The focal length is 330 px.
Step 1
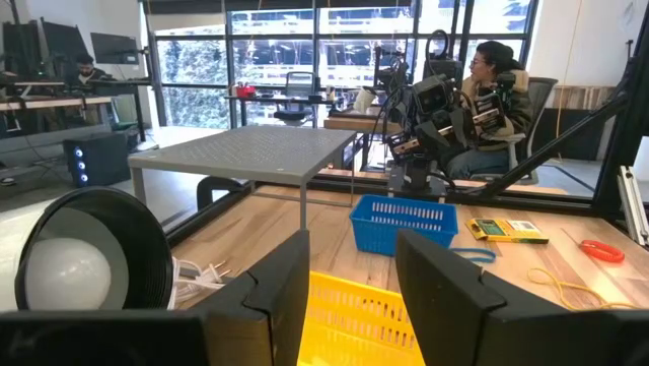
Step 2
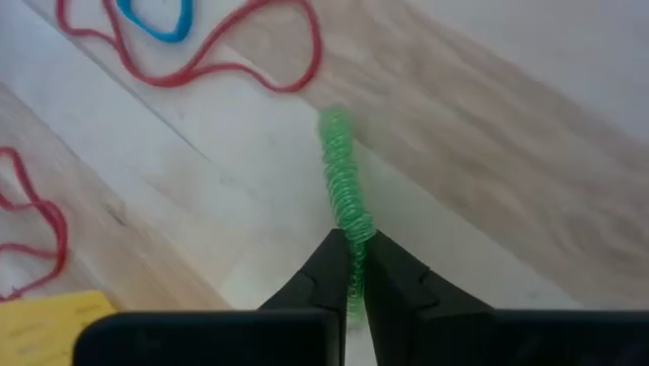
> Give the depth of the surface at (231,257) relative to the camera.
14.0 centimeters
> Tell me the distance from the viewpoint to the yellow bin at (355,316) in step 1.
32.9 centimeters
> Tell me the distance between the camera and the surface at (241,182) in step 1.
73.8 centimeters
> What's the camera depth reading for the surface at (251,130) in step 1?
61.1 centimeters
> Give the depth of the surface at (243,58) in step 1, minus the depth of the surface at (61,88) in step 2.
400.2 centimeters
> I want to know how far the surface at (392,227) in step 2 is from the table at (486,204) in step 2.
3.2 centimeters
